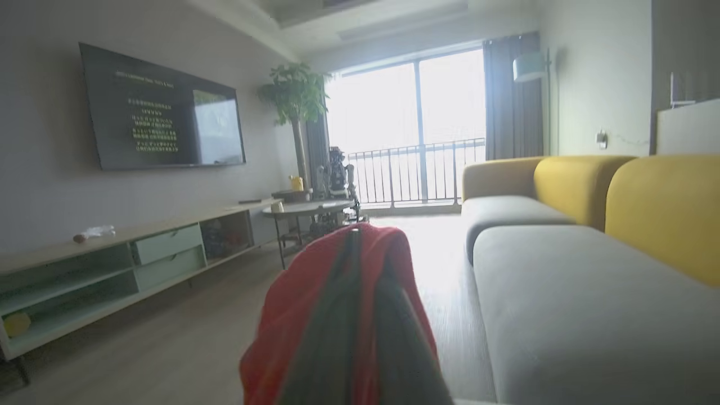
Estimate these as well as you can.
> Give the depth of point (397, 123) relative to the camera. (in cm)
It's about 392.5 cm away.
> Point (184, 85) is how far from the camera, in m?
Approximately 2.076 m.
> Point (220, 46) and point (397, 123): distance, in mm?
~2329 mm
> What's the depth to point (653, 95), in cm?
Looks like 134.5 cm.
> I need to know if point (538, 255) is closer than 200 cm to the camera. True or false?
true
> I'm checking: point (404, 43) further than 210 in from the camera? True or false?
false
